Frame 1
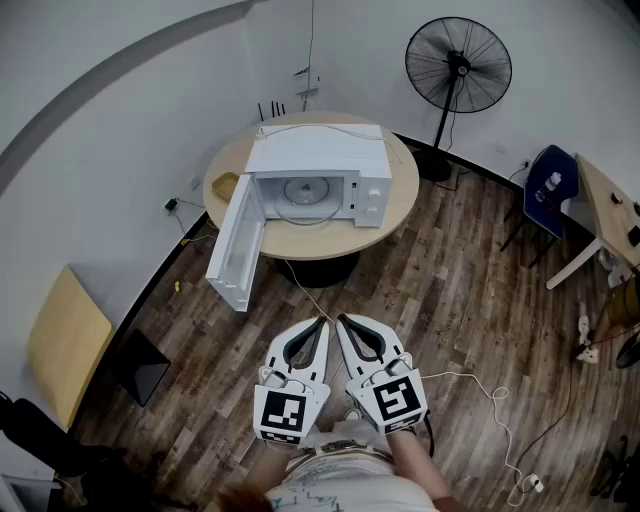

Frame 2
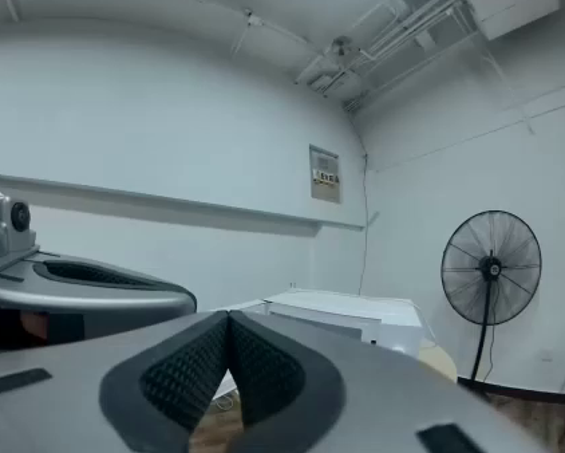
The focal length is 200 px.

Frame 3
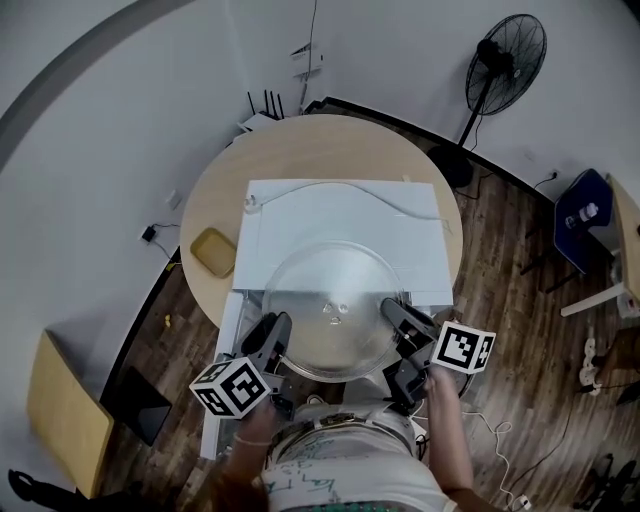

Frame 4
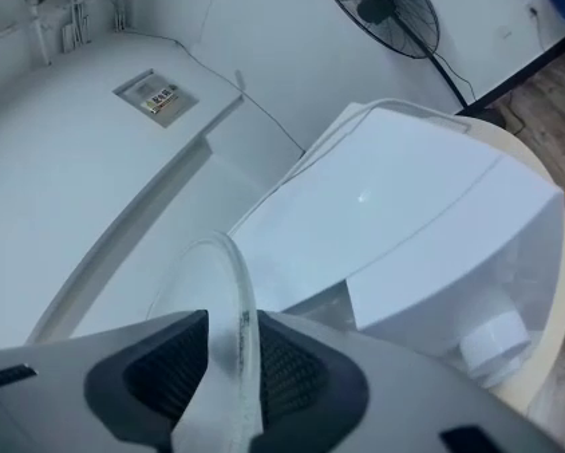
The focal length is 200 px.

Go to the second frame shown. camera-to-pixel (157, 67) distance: 1.119 metres
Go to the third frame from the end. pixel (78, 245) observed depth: 0.887 metres
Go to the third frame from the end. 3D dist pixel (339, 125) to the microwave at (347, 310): 2.312 metres
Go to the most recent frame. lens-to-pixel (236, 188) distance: 1.501 metres
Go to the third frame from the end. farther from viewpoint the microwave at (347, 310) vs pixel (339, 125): pixel (339, 125)
